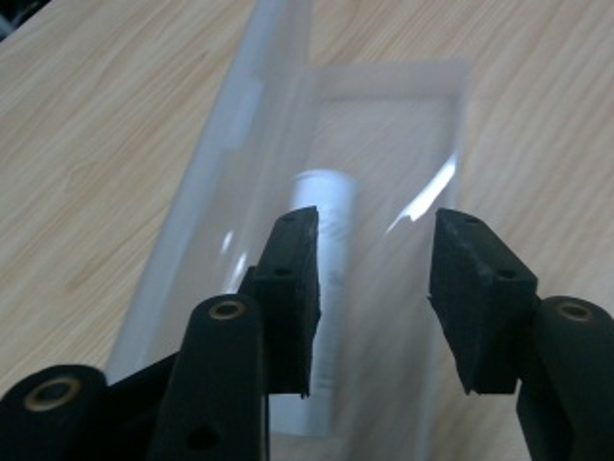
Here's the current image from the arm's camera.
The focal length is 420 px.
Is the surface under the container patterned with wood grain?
Yes, it has wood grain.

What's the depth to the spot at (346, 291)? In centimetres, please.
16cm

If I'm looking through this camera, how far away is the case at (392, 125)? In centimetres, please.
19cm

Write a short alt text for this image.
A black gripper above a clear plastic case holding a white cylinder.

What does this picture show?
Two black gripper fingers are held over an open translucent plastic case with a white cylindrical object inside, on a light wood-grain surface.

